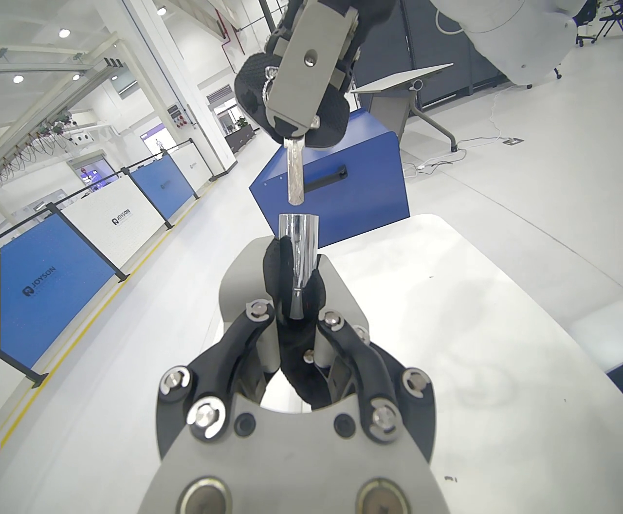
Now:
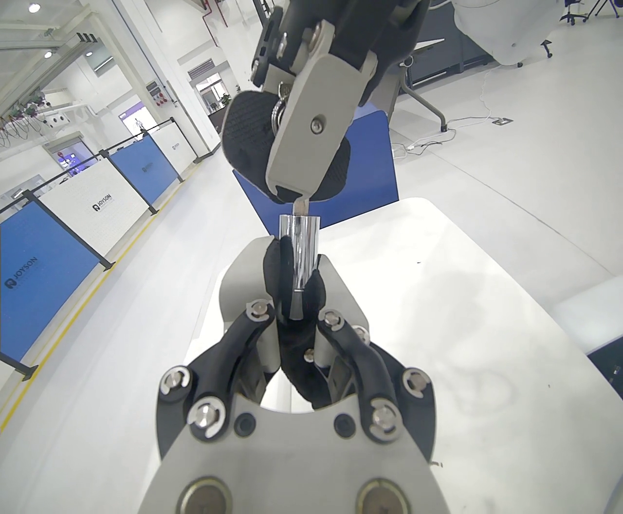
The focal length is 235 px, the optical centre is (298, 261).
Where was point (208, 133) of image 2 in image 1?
[224, 153]
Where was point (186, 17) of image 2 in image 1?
[206, 45]
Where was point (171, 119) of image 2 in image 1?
[190, 139]
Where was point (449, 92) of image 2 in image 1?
[459, 114]
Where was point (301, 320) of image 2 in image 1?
moved
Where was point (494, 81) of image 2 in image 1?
[504, 102]
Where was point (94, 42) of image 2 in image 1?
[119, 66]
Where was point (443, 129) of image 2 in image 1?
[453, 149]
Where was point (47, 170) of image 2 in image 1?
[70, 184]
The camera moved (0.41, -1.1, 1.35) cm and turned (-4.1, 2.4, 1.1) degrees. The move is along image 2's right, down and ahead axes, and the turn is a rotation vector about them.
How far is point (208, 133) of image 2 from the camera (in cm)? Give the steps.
In image 1: (224, 153)
Lens distortion: small
With the camera's turn undone = (224, 153) rotated by (4.1, -2.4, -1.1) degrees = (208, 132)
Parallax in y = 132 - 133 = -1 px, too small to triangulate
Depth: about 597.0 cm
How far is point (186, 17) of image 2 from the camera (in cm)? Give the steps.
In image 1: (206, 45)
Lens distortion: too large to triangulate
Depth: about 475.3 cm
